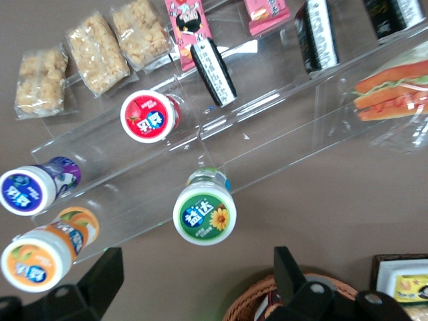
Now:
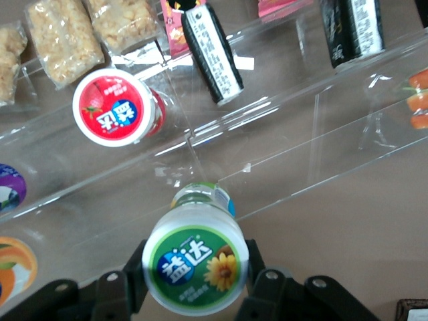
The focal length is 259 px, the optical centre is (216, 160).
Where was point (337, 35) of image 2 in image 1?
[306, 51]
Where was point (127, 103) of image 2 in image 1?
[157, 113]
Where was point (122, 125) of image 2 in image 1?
[154, 128]
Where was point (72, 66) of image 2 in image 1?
[106, 79]
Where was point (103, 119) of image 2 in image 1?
[141, 124]
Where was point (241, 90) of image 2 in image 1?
[235, 98]
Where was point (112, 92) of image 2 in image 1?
[146, 106]
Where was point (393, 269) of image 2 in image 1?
[369, 231]
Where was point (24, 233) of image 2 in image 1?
[87, 204]
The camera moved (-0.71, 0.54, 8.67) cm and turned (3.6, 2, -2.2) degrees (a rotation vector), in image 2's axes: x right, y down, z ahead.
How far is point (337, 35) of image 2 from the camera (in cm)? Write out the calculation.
Same point in image 1: (306, 51)
Lens distortion: small
With the camera's turn undone = (306, 51) rotated by (-3.6, -2, 2.2) degrees = (298, 74)
Shift in x = 298 - 337 = -39 px
Pixels from centre = 298 - 216 = 82 px
Depth = (focal length * move right - pixels from centre * move ahead) / shift = (259 * (-0.71) - 82 * 8.67) / (-39) = (-183.89 - 710.94) / (-39) = -894.83 / (-39) = 22.9 cm
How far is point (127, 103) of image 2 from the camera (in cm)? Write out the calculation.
Same point in image 1: (157, 113)
Lens distortion: small
With the camera's turn undone = (157, 113) rotated by (-3.6, -2, 2.2) degrees = (150, 127)
Shift in y = 127 - 103 = 24 px
Pixels from centre = 127 - 160 = -33 px
Depth = (focal length * move down - pixels from centre * move ahead) / shift = (259 * 0.54 - (-33) * 8.67) / 24 = (139.86 - (-286.11)) / 24 = 425.97 / 24 = 17.7 cm
